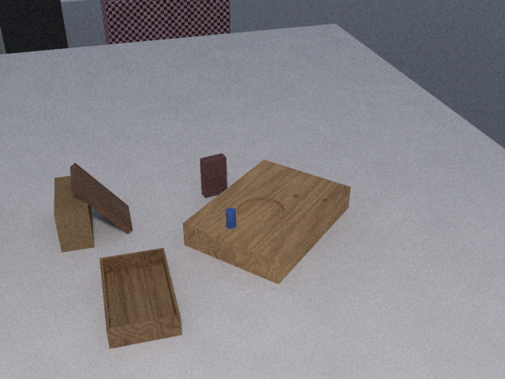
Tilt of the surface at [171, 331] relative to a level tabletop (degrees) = 90
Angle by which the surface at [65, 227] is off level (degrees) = 90
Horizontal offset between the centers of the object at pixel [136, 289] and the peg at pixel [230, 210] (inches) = 5
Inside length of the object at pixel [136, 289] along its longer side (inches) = 4
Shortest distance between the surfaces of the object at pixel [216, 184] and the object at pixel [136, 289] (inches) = 5
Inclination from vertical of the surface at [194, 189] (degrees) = 90
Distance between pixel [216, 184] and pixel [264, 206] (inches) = 3
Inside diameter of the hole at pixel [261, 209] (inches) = 2
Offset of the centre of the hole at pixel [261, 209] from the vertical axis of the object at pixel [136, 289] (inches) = 7
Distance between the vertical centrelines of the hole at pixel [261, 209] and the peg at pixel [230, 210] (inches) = 2
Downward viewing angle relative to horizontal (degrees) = 32
